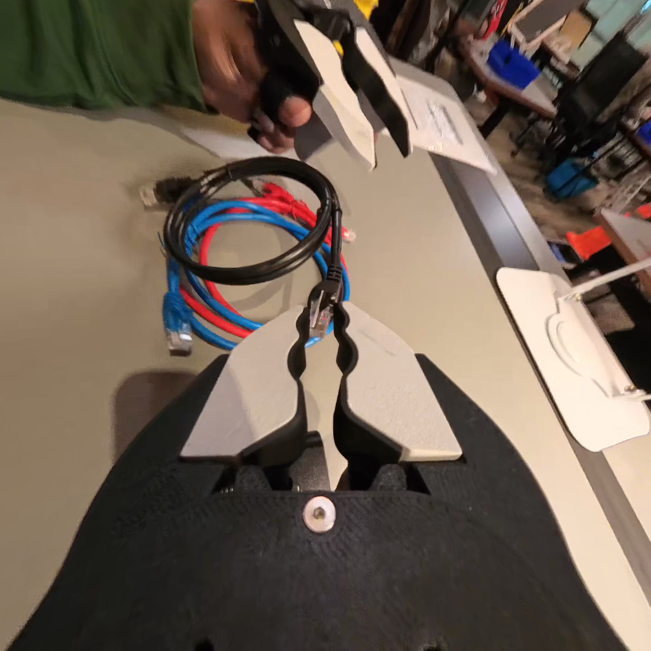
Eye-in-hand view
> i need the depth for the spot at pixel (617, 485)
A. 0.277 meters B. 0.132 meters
A
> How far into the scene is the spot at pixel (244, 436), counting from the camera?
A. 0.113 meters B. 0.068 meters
B
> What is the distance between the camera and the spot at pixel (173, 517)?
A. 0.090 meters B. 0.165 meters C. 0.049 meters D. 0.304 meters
C
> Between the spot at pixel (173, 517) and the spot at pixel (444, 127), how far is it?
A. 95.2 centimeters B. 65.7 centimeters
B
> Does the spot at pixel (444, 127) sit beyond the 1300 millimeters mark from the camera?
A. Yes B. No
B
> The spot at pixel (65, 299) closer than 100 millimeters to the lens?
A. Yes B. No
B
